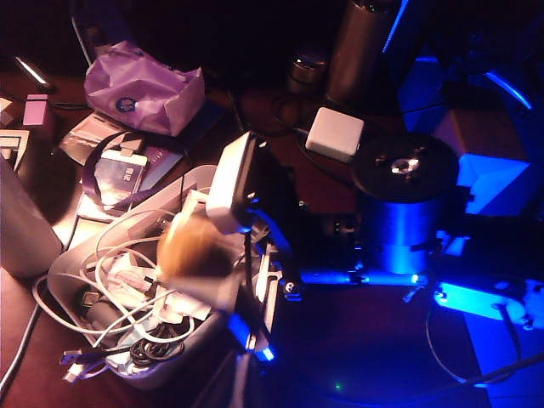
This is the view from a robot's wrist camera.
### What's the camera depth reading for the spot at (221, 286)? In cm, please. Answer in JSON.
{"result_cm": 28.7}

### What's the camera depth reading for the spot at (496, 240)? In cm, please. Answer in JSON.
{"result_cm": 26.5}

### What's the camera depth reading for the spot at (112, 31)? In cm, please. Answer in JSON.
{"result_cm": 65.1}

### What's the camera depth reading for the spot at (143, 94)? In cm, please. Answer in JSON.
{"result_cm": 52.6}

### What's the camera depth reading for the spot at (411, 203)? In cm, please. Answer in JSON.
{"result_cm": 22.0}

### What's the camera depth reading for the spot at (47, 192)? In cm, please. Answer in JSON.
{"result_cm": 49.4}

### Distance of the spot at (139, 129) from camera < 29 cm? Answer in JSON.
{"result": false}

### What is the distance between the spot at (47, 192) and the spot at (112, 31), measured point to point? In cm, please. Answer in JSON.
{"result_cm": 31.8}

